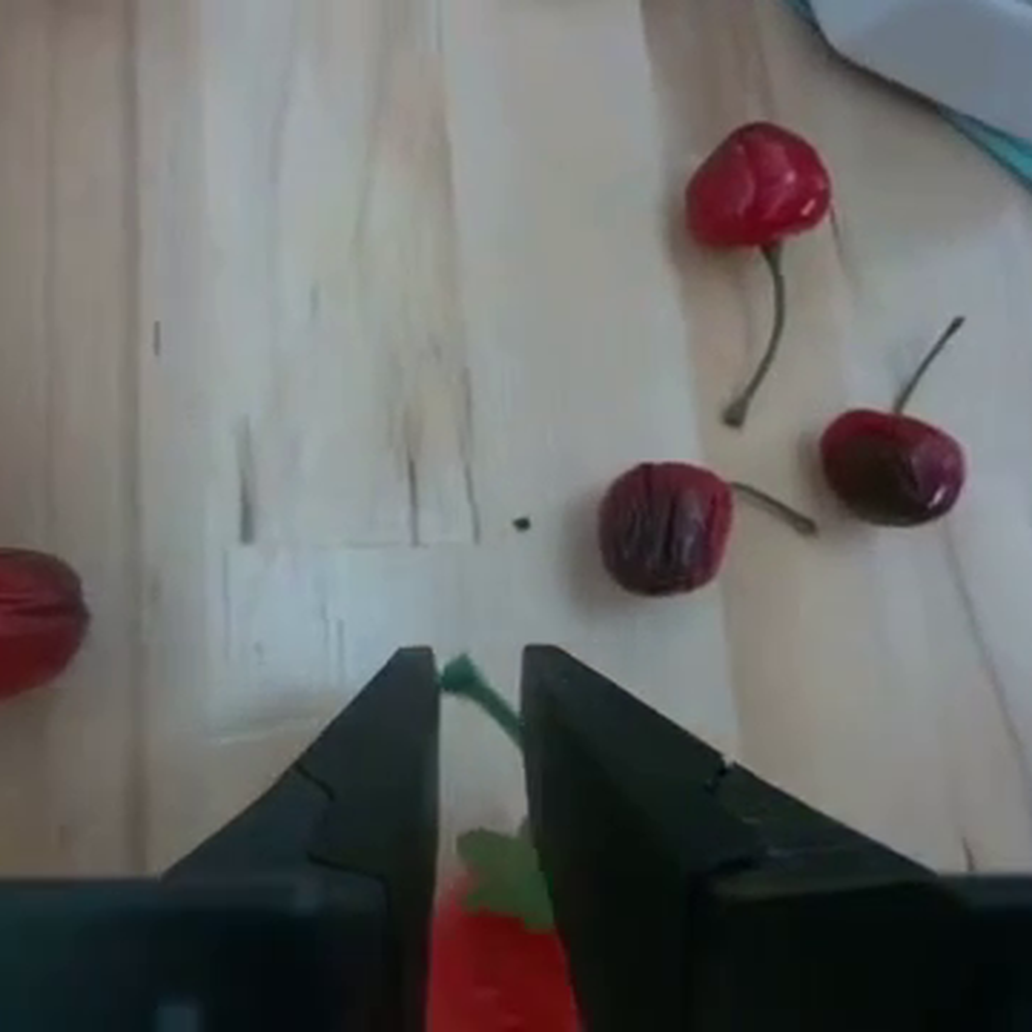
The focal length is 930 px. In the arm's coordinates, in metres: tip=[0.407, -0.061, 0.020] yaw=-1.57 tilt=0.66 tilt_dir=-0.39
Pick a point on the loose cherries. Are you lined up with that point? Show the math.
Loose cherries: at (666, 528)
Spot straight below the gripper: (395, 697)
Gap right in the picture ≈ 0.039 m
Gap up in the picture ≈ 0.025 m
Picture right, in the arm's axes = (cos(yaw), sin(yaw)) = (cos(-1.57), sin(-1.57)) = (0.001, -1.000)
Picture up, in the arm's axes = (-sin(yaw), cos(yaw)) = (1.000, 0.001)
Move = gap right × picture right + gap up × picture up = 0.039 × (0.001, -1.000) + 0.025 × (1.000, 0.001) = (0.025, -0.039) m
Goal = tip + move = (0.407, -0.061) + (0.025, -0.039) = (0.432, -0.100) m
Distance to move = √(0.025² + (-0.039)²) = 0.046 m
Lined up (within 0.02 m)? 0.046 ≥ 0.02, so no
